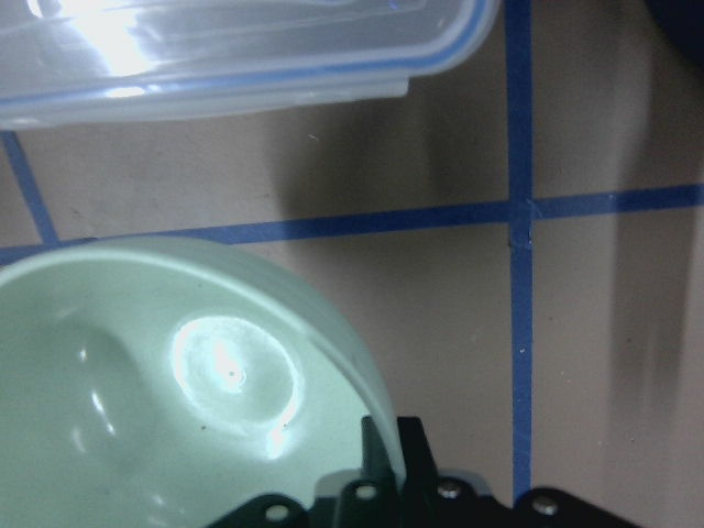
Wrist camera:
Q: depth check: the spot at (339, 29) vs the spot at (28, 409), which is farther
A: spot at (339, 29)
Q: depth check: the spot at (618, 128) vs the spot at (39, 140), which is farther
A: spot at (39, 140)
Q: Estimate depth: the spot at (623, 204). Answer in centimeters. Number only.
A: 22.3
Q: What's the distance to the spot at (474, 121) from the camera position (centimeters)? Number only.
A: 21.7
